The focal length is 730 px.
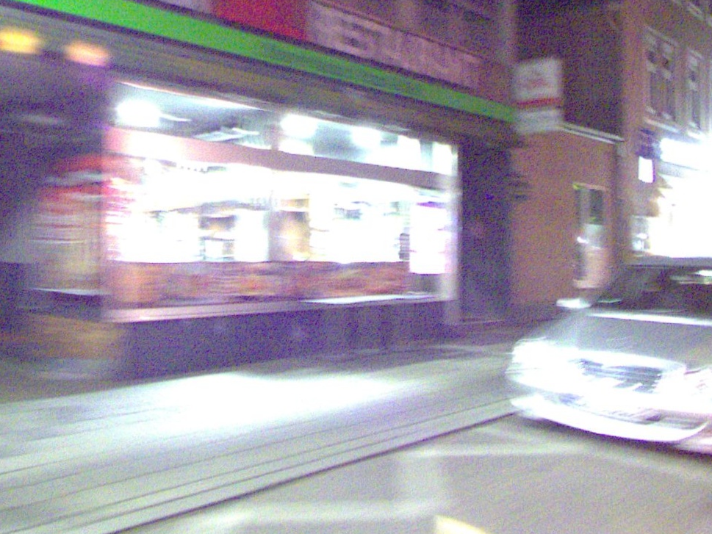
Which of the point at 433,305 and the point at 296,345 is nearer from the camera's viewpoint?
the point at 296,345

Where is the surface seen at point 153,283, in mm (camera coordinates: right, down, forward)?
(-2276, 189, 7993)

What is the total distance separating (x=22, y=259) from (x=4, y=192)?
1.08 metres

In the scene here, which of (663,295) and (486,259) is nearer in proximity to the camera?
(663,295)

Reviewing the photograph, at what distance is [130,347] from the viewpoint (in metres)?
7.67

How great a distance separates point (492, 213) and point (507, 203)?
32 centimetres

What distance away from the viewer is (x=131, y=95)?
29.4 ft

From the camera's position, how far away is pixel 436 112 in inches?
460

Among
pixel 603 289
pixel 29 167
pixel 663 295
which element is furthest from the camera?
pixel 29 167

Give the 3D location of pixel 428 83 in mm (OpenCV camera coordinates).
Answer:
(1081, -2749, 11650)

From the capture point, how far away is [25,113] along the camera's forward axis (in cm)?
838

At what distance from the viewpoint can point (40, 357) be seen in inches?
306

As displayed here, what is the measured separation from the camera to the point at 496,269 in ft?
46.4

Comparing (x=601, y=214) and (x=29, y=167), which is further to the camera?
(x=601, y=214)

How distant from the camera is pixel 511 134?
43.1 ft

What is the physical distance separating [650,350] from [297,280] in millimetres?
4912

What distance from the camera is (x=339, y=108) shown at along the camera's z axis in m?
10.2

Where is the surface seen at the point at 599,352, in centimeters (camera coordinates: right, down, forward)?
(179, 61, 596)

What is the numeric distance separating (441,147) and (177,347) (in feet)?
20.4

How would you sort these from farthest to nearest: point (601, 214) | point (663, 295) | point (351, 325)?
1. point (601, 214)
2. point (351, 325)
3. point (663, 295)

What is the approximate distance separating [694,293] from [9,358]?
7435 mm

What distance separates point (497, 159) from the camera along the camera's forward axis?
552 inches

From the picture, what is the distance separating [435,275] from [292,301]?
12.0ft
